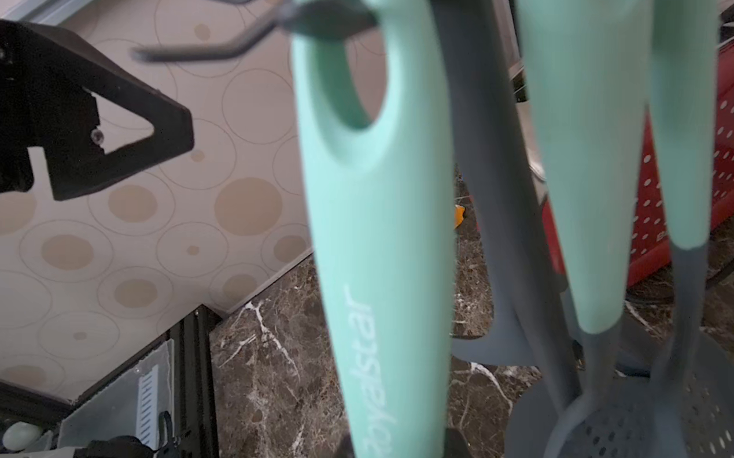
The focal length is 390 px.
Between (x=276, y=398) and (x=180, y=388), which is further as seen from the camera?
(x=180, y=388)

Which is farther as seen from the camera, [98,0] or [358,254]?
[98,0]

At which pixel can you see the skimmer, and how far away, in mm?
(376, 246), 53 mm

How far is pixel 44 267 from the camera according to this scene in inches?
23.57

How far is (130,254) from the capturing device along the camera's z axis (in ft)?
2.08

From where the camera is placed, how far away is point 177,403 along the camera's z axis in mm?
609

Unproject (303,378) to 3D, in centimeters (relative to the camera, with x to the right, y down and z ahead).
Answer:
(-8.2, 18.6, 52.9)

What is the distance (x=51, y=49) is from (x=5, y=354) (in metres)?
0.69

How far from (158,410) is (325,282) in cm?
68.4

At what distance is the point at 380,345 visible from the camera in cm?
6.1

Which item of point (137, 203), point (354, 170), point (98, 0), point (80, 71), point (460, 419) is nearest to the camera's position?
point (354, 170)

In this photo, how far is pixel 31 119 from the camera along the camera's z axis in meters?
0.18

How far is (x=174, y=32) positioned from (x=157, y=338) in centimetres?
48.8

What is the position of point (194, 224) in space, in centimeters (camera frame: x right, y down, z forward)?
(-26.9, -0.6, 64.4)

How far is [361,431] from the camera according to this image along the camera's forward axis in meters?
0.07

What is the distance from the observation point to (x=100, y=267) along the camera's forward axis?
629mm

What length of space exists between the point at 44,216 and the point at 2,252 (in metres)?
0.07

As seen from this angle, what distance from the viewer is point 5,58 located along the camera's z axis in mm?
163
